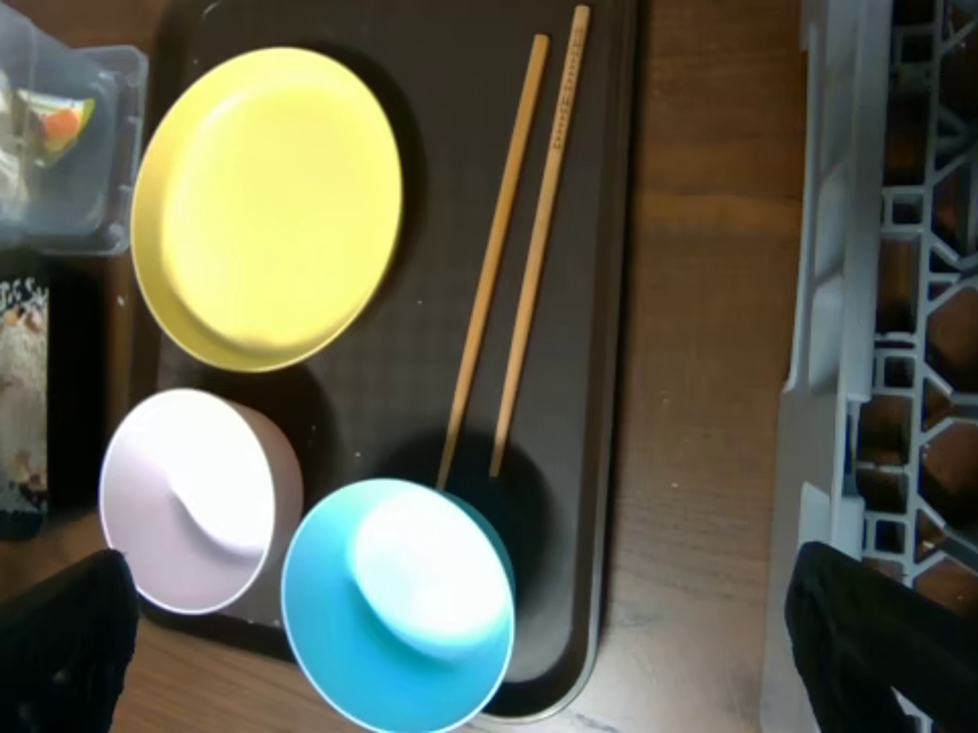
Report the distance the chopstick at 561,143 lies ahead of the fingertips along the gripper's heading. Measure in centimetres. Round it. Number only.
27

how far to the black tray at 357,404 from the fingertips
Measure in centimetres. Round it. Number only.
28

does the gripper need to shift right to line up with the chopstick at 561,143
yep

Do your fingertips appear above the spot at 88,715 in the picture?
yep

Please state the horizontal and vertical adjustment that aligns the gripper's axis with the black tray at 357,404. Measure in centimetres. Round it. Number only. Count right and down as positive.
-5, 10

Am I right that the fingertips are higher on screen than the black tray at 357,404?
nope

